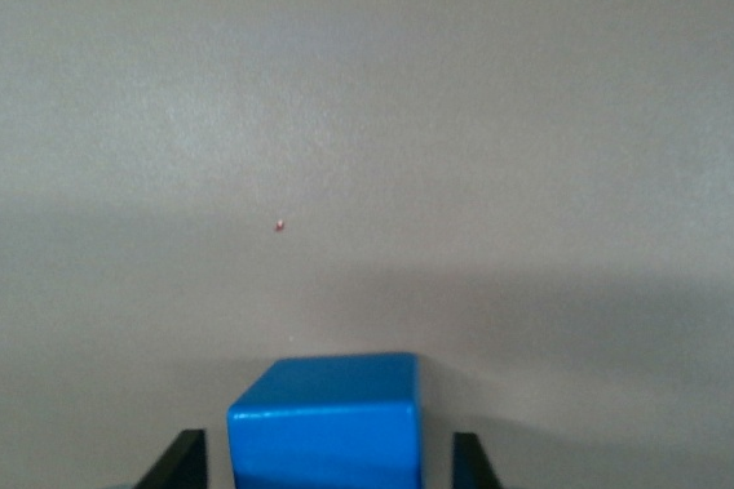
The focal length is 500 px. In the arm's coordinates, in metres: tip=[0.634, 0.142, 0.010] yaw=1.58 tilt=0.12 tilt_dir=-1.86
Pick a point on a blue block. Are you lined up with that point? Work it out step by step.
Blue block: pixel (326, 432)
Going straight down, the gripper lands at: (334, 452)
Offset right in the picture ≈ 0.004 m
Offset up in the picture ≈ 0.022 m
Picture right, in the arm's axes = (cos(yaw), sin(yaw)) = (cos(1.58), sin(1.58)) = (-0.009, 1.000)
Picture up, in the arm's axes = (-sin(yaw), cos(yaw)) = (-1.000, -0.009)
Move = offset right * picture right + offset up * picture up = 0.004 * (-0.009, 1.000) + 0.022 * (-1.000, -0.009) = (-0.022, 0.004) m
Goal = tip + move = (0.634, 0.142) + (-0.022, 0.004) = (0.612, 0.146) m
Length of the move = sqrt((-0.022)^2 + 0.004^2) = 0.022 m
Lined up (within 0.02 m)? 0.022 >= 0.02, so no
